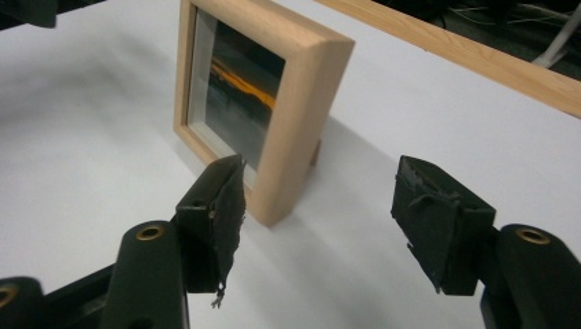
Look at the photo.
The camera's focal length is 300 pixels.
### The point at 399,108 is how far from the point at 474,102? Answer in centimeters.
7.2 centimeters.

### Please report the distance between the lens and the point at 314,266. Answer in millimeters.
186 millimeters.

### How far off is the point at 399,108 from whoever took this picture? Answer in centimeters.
27.4 centimeters.

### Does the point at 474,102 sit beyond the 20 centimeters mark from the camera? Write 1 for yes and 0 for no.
1

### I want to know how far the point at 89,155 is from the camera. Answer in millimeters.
249 millimeters.

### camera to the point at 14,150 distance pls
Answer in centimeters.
25.5 centimeters.

